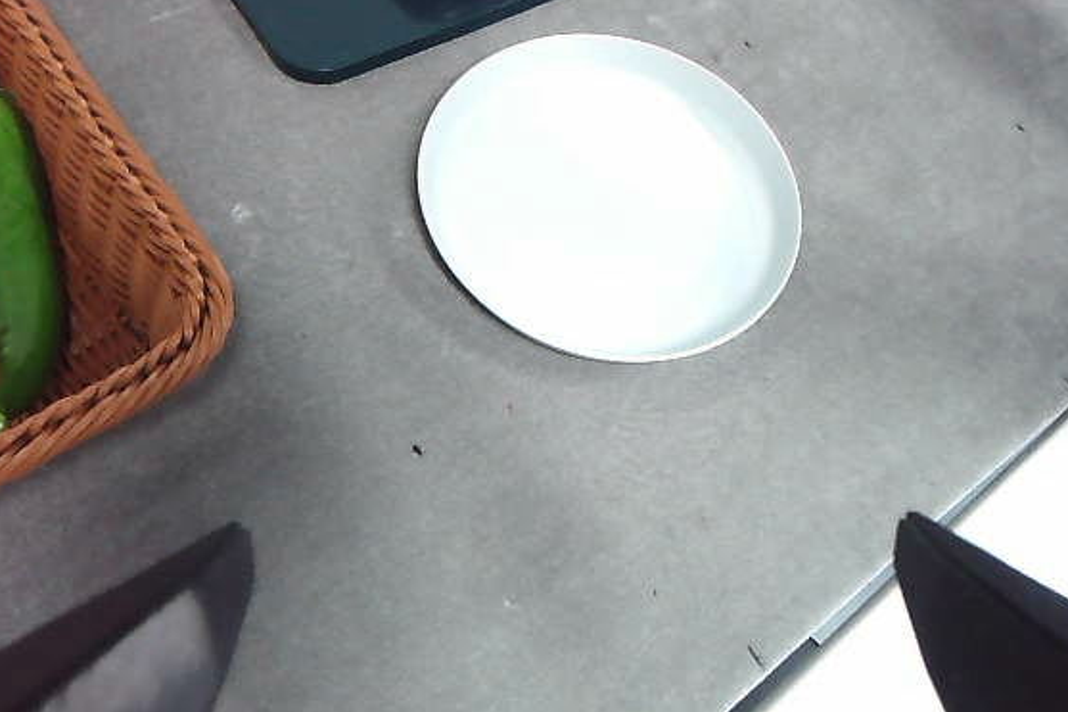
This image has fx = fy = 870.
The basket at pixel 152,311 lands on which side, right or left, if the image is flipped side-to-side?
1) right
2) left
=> 1)
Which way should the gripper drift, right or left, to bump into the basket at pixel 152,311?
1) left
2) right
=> 1)
